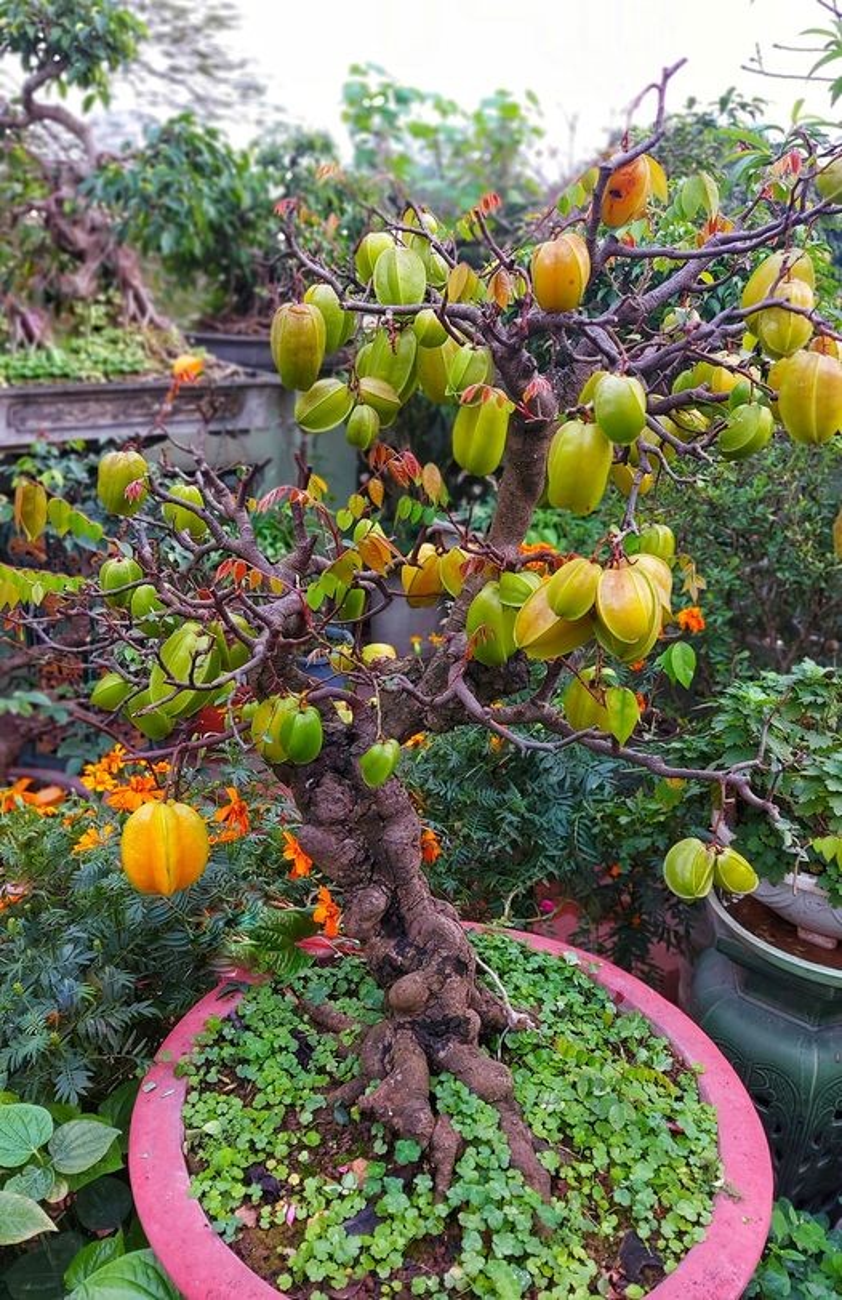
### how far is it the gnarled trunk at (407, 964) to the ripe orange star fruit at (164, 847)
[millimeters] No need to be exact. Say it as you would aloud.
Three hundred fifty-nine millimetres.

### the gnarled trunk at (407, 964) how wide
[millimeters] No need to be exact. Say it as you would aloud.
Ninety-nine millimetres.

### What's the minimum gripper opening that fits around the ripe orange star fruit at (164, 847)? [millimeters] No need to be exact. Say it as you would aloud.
Seventy-two millimetres.

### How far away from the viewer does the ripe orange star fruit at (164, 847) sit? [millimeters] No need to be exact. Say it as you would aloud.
Nine hundred seventy-two millimetres.

